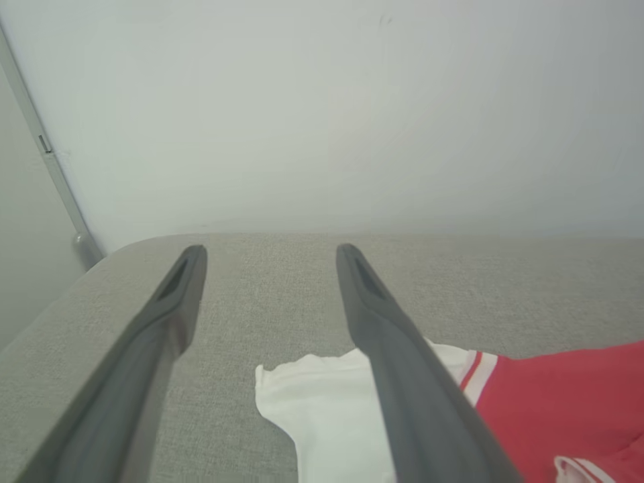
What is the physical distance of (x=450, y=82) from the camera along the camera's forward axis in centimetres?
50.6

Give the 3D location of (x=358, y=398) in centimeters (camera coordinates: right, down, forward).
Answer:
(2.4, 10.8, 23.1)

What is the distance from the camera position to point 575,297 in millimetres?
315

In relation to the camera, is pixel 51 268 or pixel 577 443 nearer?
pixel 577 443

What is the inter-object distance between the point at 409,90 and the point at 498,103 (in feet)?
0.440

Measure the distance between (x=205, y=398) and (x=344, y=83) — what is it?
0.476m

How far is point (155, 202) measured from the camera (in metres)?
0.657

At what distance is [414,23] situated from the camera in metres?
0.468

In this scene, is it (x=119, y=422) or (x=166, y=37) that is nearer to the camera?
(x=119, y=422)

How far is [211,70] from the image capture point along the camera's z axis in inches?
20.19

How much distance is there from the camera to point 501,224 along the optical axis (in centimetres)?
62.1

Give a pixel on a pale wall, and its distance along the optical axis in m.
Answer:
(325, 101), 0.530 m

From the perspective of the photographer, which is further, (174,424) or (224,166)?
(224,166)

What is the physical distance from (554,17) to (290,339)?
1.794 feet

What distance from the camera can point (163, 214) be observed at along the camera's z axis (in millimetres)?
671

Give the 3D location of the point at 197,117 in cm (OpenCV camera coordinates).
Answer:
(-22.2, -22.2, 55.5)

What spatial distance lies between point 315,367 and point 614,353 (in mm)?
209

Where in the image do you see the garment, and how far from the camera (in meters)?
(580, 402), 0.216 meters

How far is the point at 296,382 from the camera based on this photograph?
24.2cm

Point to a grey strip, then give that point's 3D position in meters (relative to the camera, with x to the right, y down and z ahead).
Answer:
[51, 162], at (-0.557, -0.164, 0.600)
